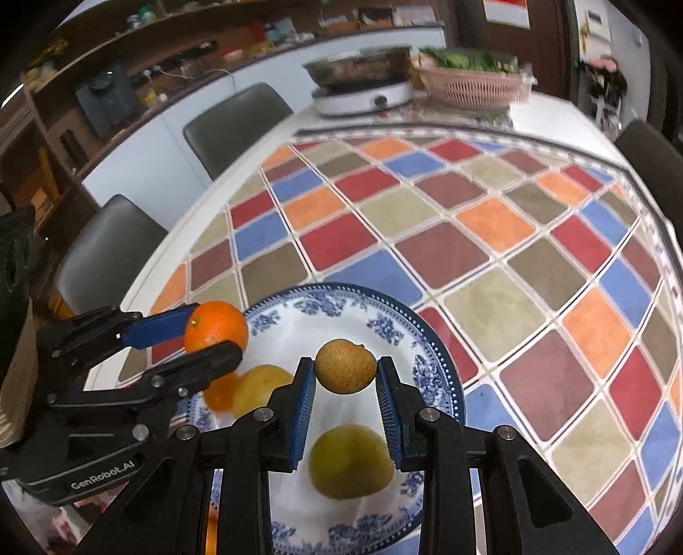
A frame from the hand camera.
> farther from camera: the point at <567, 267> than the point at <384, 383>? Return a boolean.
true
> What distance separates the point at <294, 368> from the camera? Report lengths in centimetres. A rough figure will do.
20
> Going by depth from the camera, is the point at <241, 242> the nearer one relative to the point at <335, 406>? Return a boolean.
false
